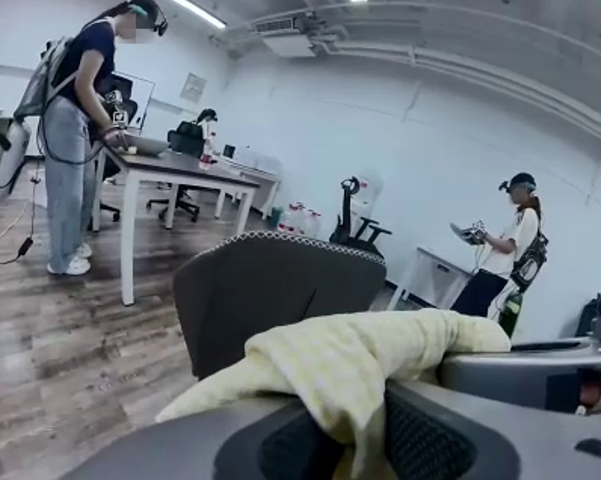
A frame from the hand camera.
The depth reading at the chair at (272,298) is 37 cm.
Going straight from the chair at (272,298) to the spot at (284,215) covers 259 cm.
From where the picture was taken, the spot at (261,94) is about 406 cm away.
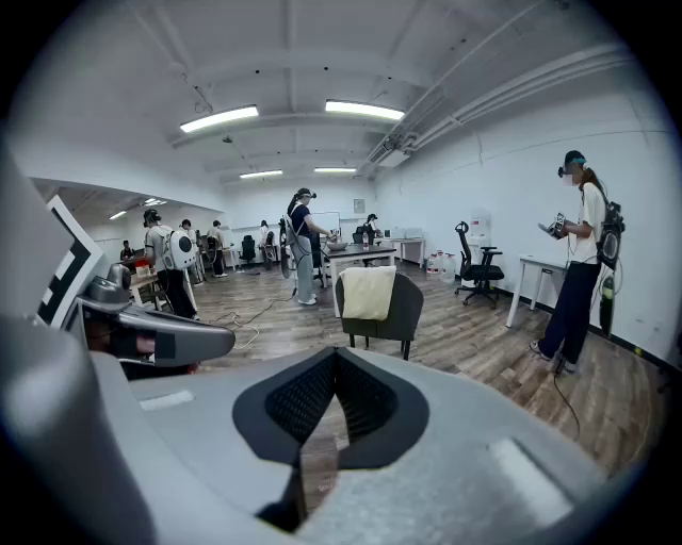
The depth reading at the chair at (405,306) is 64 cm.
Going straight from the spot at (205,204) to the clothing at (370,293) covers 525 cm.
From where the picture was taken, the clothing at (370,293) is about 62 cm away.
